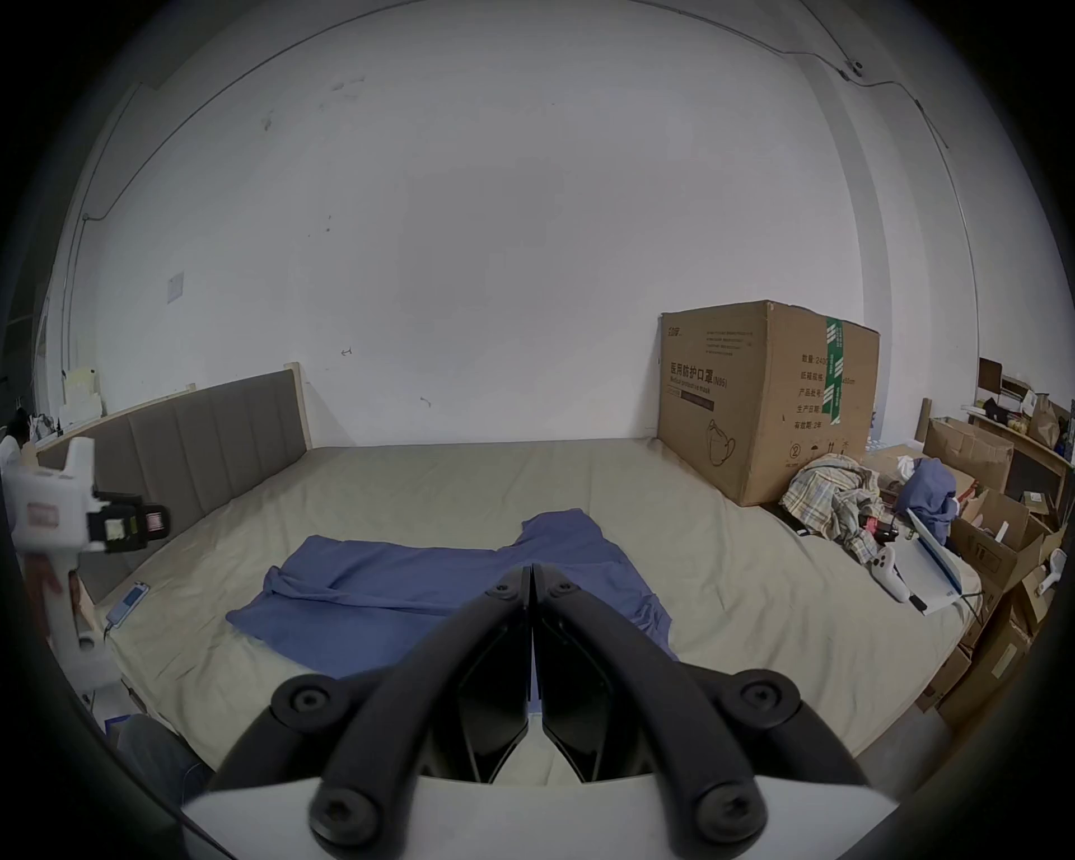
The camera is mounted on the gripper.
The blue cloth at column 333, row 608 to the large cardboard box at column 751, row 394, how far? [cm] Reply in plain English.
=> Around 94.7 centimetres, point to point.
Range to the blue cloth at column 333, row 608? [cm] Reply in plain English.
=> Looks like 38.9 centimetres.
